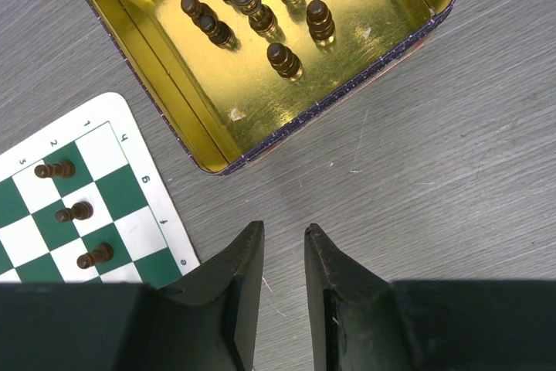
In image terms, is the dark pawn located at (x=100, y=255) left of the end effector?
Yes.

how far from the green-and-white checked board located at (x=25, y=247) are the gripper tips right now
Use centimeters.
27.8 centimeters.

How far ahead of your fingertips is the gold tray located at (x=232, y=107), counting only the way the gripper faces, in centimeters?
12.0 centimeters.

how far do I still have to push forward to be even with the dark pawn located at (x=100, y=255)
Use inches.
2.0 inches.

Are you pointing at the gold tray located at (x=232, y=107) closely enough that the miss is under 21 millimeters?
No.

